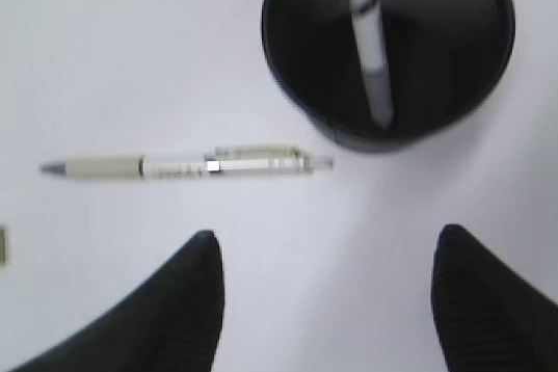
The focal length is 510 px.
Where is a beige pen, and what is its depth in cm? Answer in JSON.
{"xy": [187, 166], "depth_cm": 25.8}
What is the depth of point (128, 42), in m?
0.263
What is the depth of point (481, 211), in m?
0.253
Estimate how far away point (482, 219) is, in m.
0.253
